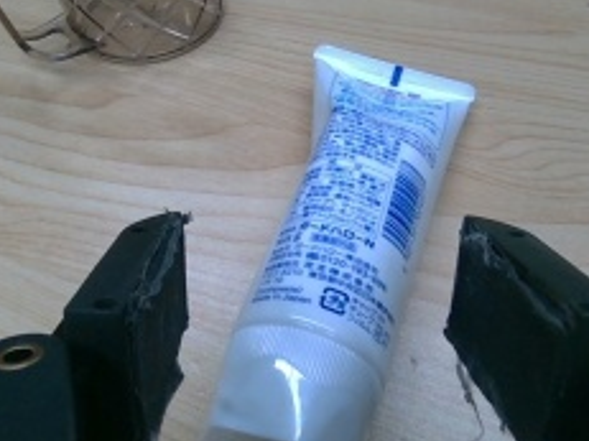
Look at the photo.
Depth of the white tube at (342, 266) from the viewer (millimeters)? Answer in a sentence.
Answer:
The z-distance from the camera to the white tube at (342, 266) is 133 millimeters.
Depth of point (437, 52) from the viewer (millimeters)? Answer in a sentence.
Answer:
The z-distance from the camera to point (437, 52) is 238 millimeters.
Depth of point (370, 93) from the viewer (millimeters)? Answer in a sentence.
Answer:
The z-distance from the camera to point (370, 93) is 194 millimeters.
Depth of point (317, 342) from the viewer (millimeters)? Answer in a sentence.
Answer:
The z-distance from the camera to point (317, 342) is 121 millimeters.
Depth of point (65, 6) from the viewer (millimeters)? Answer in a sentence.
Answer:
The z-distance from the camera to point (65, 6) is 230 millimeters.
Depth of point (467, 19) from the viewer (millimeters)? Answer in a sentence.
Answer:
The z-distance from the camera to point (467, 19) is 250 millimeters.
